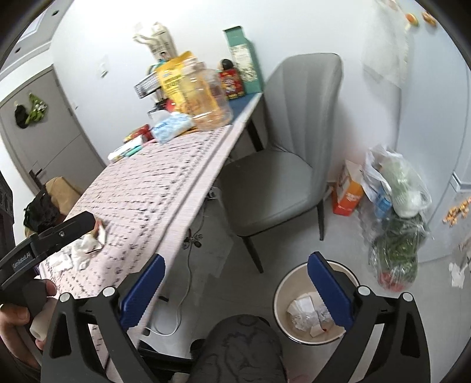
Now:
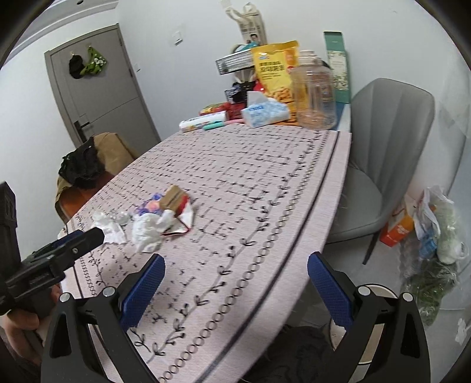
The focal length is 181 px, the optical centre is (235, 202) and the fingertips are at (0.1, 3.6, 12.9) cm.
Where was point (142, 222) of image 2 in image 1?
[73, 246]
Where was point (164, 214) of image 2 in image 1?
[85, 237]
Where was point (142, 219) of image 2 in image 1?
[72, 245]
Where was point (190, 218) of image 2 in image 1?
[103, 237]
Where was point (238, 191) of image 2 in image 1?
[134, 207]
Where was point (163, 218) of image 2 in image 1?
[84, 241]
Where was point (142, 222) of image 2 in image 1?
[73, 247]
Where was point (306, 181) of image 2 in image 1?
[183, 184]
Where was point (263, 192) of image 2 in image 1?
[150, 203]
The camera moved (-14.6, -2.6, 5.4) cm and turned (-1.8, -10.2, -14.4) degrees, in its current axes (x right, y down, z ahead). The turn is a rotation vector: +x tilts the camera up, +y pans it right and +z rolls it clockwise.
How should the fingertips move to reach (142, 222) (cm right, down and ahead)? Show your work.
In image 1: (73, 246)
Lens distortion: too large to triangulate
Depth ≈ 23.6 cm
Right of the camera ≈ -13.4 cm
Down from the camera ≈ 2.9 cm
Offset = (right, down, depth) − fingertips = (-13.4, 2.9, 23.6) − (0.1, 3.6, 12.9) = (-13.5, -0.7, 10.7) cm
If I closed now, would that point be between the fingertips? no
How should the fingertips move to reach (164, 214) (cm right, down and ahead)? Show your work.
In image 1: (85, 237)
Lens distortion: too large to triangulate
Depth ≈ 25.3 cm
Right of the camera ≈ -10.5 cm
Down from the camera ≈ 1.8 cm
Offset = (right, down, depth) − fingertips = (-10.5, 1.8, 25.3) − (0.1, 3.6, 12.9) = (-10.6, -1.8, 12.4) cm
If I closed now, would that point be between the fingertips? no
